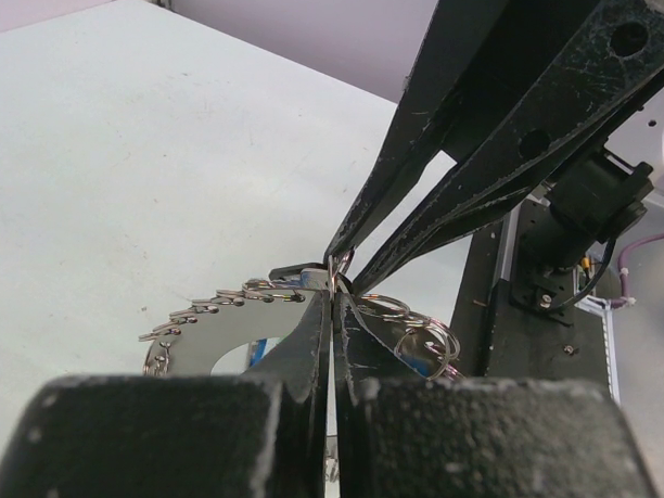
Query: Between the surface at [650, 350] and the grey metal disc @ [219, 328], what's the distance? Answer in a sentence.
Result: I get 18.6 inches.
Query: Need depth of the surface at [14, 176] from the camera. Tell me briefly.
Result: Roughly 16.5 inches.
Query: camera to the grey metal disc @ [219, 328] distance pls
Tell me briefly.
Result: Roughly 7.1 inches.
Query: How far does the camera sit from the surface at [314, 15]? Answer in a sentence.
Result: The surface at [314, 15] sits about 28.9 inches away.
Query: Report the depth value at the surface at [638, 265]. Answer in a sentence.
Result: It's roughly 21.4 inches from the lens.
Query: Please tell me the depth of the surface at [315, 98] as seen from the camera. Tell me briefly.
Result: Looks like 25.8 inches.
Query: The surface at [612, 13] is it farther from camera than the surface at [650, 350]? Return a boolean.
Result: false
